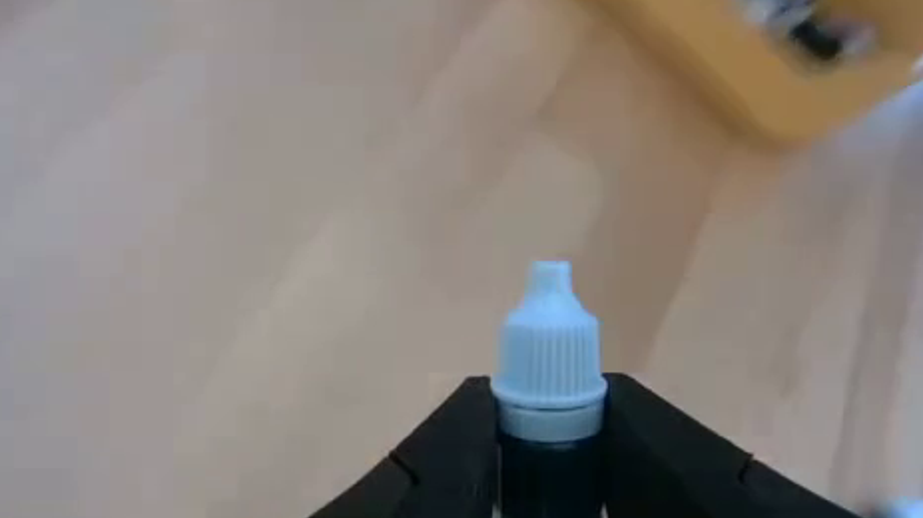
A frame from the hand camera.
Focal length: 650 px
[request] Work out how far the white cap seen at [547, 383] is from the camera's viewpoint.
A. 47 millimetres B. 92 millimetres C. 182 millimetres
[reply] B.
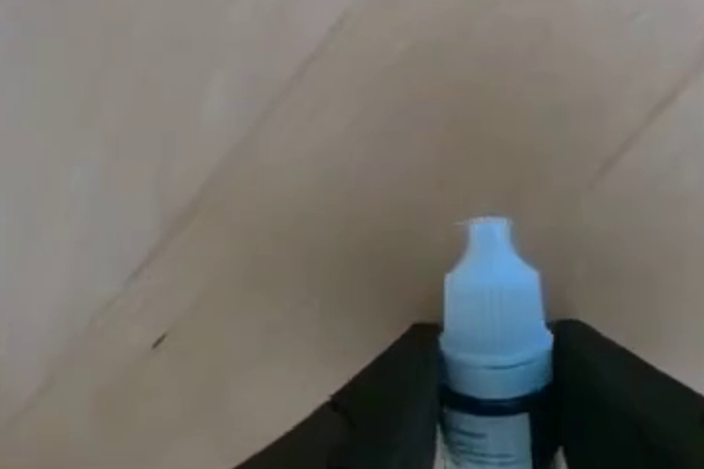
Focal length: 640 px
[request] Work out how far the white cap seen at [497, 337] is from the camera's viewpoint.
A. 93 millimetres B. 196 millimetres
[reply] A.
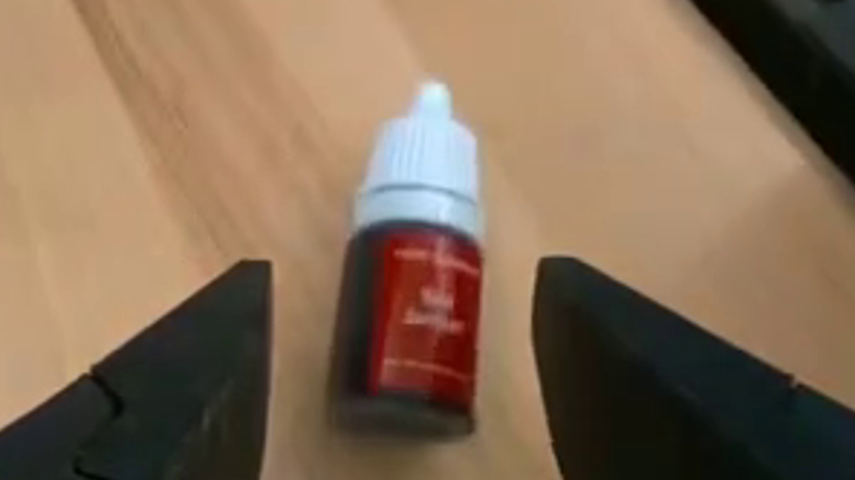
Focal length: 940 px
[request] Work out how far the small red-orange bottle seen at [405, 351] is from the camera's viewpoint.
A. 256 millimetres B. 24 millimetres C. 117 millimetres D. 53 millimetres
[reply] C.
